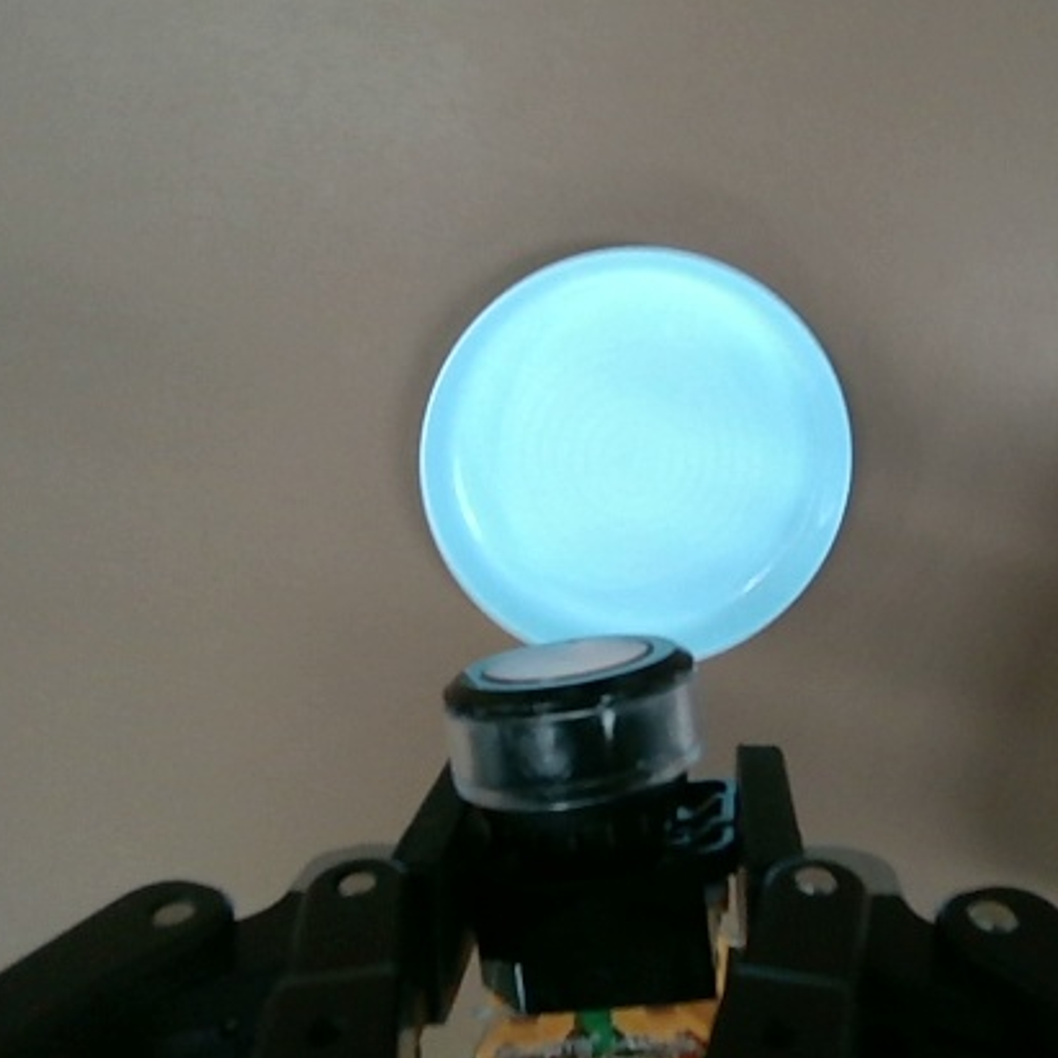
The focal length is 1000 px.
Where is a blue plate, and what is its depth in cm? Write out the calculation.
Location: (634, 436)
Edges: (422, 431), (851, 464)
Span in pixels = √((851 - 422)² + (464 - 431)²) = 430 px
Real span ≈ 18.8 cm
Distance from the camera = focal length · real span / span in pixels = 1000 · 18.8 / 430 = 43.7 cm
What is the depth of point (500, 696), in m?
0.13
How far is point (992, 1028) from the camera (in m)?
0.10
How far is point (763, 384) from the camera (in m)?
0.44
